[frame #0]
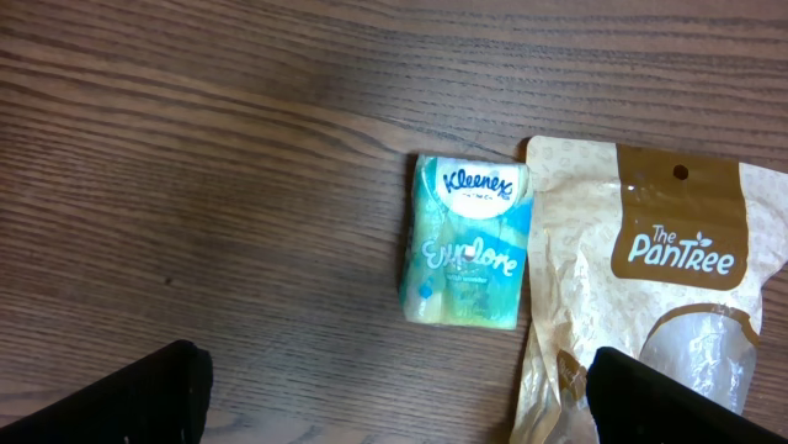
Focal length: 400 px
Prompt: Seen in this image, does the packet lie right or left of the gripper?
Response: Right.

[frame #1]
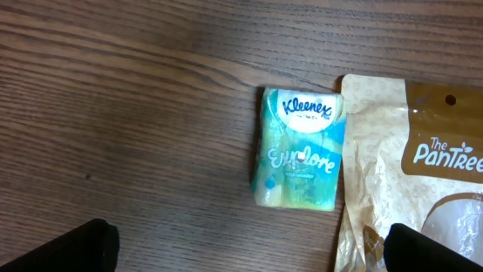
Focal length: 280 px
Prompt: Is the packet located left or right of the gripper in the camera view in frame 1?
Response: Right.

